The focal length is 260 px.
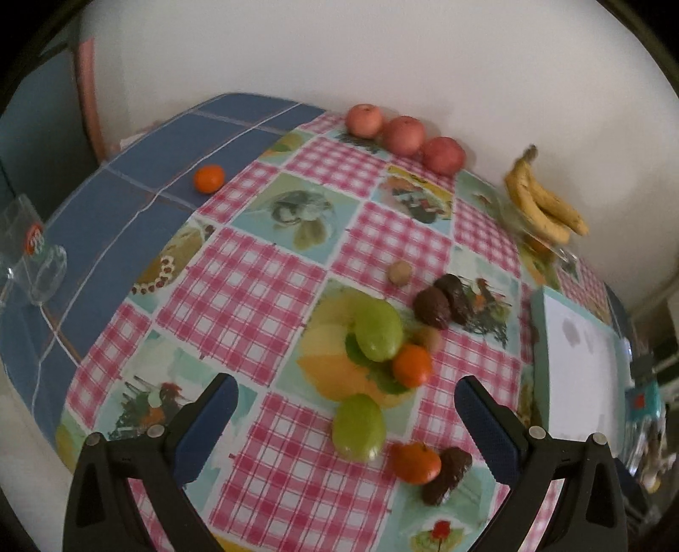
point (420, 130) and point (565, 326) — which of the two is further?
point (420, 130)

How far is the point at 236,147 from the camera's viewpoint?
0.331 metres

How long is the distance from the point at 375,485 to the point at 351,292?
17.5cm

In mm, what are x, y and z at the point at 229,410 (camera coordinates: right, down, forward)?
(-46, 45, 91)

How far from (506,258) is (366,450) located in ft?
1.062

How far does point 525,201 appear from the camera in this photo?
312 mm

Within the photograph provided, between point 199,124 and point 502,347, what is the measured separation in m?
0.603

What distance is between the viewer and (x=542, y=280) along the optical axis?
33.1 cm

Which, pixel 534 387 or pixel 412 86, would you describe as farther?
pixel 412 86

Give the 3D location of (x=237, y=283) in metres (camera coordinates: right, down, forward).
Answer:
(-0.097, -0.014, 0.227)

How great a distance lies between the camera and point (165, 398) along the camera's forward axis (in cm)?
16.2

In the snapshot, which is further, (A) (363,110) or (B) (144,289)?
(A) (363,110)

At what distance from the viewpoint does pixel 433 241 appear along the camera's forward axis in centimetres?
30.9

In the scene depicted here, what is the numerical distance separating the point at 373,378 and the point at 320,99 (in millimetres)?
551

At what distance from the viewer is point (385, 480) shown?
0.559ft

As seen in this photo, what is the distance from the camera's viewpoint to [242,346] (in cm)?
20.1

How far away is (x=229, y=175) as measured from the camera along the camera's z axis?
295 millimetres

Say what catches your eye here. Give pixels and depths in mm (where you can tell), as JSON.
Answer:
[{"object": "lone orange", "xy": [209, 178], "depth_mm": 257}, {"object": "green fruit", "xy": [359, 427], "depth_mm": 161}, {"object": "glass mug", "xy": [36, 263]}, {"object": "dark brown fruit", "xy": [448, 476], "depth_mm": 159}, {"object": "small tan fruit", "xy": [400, 273], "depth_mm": 251}]
